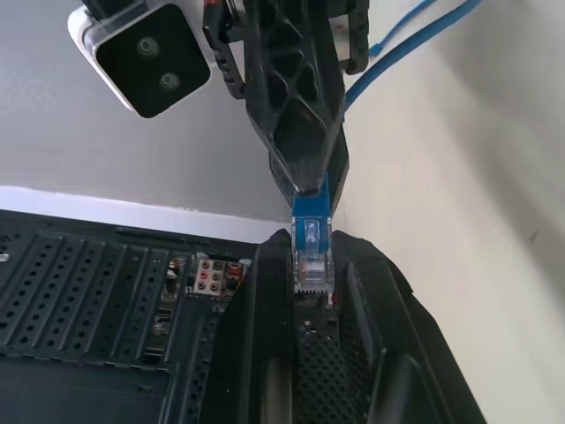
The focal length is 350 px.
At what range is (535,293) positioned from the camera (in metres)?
0.16

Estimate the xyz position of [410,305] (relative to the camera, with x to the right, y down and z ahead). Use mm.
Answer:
(25, 18, 68)

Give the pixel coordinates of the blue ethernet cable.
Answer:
(310, 235)

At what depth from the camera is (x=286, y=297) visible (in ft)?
0.22

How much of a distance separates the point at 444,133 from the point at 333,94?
203 mm

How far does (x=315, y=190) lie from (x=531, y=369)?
0.469 ft

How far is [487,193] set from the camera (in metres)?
0.20

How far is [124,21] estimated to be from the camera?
135mm

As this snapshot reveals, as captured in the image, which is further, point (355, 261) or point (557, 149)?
point (557, 149)

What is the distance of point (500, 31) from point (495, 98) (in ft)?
0.14

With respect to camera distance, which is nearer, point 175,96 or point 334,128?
point 334,128

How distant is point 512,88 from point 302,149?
17.8 centimetres

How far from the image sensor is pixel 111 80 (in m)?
0.14

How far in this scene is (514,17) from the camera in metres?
0.20

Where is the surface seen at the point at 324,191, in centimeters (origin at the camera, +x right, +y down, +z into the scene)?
(1.1, -0.6, 9.0)

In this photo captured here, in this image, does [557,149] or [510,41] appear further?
[510,41]

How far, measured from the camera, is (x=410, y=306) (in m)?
0.07

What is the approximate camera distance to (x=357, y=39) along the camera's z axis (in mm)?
130
